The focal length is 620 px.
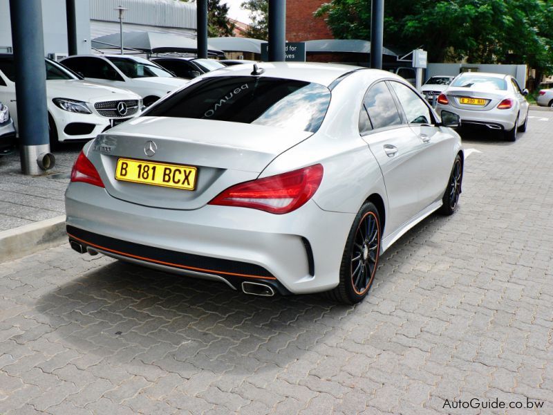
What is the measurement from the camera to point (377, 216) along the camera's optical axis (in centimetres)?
435

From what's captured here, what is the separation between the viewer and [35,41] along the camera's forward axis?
7.61 m

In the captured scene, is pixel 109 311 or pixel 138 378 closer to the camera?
pixel 138 378

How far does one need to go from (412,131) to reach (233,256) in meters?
2.48

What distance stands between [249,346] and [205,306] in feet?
2.19

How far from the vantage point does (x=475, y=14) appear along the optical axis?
32.6 m

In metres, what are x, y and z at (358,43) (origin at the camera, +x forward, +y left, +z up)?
(36.78, -4.82, 9.62)

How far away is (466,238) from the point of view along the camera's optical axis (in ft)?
19.9

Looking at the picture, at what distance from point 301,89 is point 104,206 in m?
1.55

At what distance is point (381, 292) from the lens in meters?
4.57

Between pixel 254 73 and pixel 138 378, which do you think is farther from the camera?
pixel 254 73

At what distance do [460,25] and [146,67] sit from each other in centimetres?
2485

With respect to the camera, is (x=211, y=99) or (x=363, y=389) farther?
(x=211, y=99)

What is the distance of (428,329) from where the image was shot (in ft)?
12.8

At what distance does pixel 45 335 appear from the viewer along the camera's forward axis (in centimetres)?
369

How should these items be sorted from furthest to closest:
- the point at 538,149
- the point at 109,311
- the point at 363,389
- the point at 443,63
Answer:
1. the point at 443,63
2. the point at 538,149
3. the point at 109,311
4. the point at 363,389

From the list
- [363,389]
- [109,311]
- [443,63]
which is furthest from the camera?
[443,63]

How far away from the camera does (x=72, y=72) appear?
37.1 ft

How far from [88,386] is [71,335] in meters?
0.64

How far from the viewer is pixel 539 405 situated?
306 cm

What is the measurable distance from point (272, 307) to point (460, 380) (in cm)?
140

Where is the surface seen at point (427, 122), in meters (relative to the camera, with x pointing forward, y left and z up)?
(5.93, -1.43, 0.81)

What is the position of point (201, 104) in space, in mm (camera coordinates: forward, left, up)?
(4352, 522, 720)
